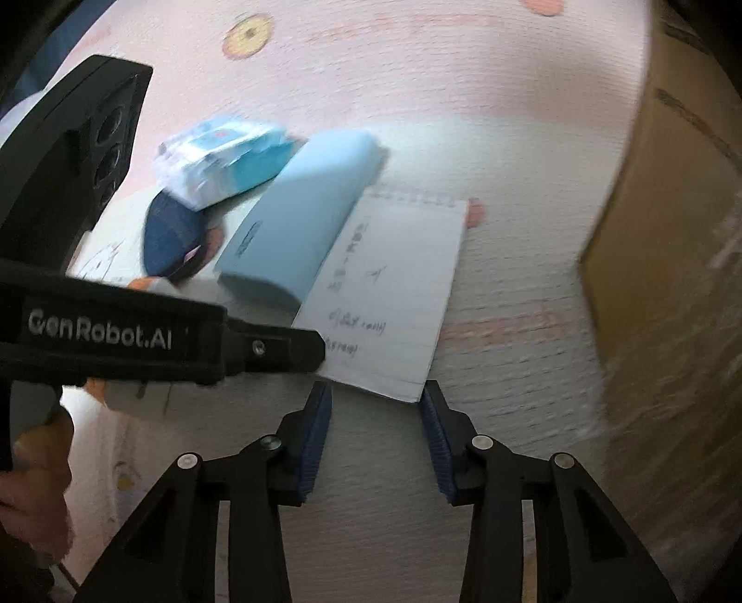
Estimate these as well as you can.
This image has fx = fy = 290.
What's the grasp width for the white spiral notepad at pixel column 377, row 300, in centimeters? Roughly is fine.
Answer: 7 cm
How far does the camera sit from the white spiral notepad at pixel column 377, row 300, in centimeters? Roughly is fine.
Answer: 14 cm
